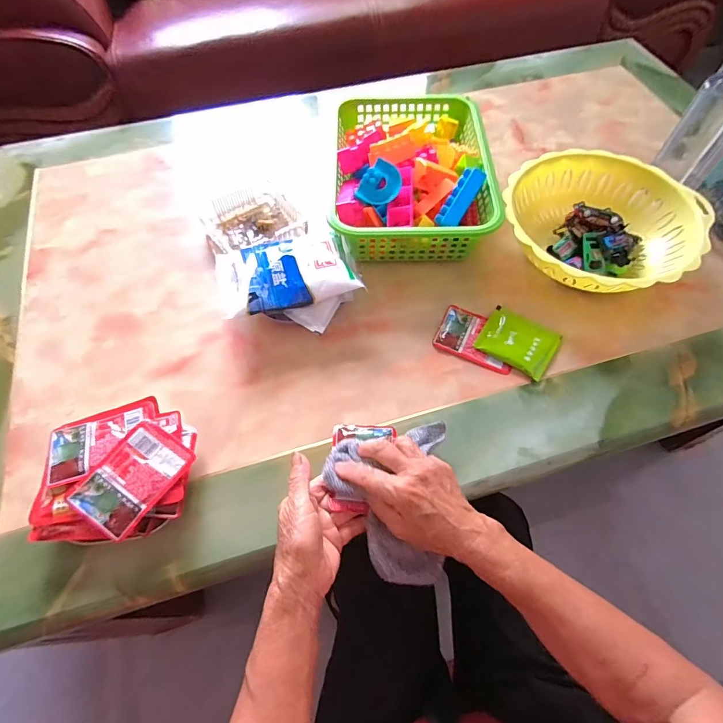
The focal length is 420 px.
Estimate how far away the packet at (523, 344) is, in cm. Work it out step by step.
Edges: (484, 322), (552, 360)
Real span ≈ 9.6 cm
Apparent span = √((552 − 484)² + (360 − 322)²) = 78 px
Distance from the camera = focal length × real span / apparent span = 420 × 9.6 / 78 = 51.7 cm
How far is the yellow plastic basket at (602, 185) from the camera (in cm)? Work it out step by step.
Edges: (506, 220), (714, 220)
Real span ≈ 27.4 cm
Apparent span = 714 − 506 = 208 px
Distance from the camera = focal length × real span / apparent span = 420 × 27.4 / 208 = 55.3 cm
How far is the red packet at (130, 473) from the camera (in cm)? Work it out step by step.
Edges: (172, 435), (91, 524)
Real span ≈ 11.6 cm
Apparent span = √((172 − 91)² + (524 − 435)²) = 120 px
Distance from the camera = focal length × real span / apparent span = 420 × 11.6 / 120 = 40.6 cm
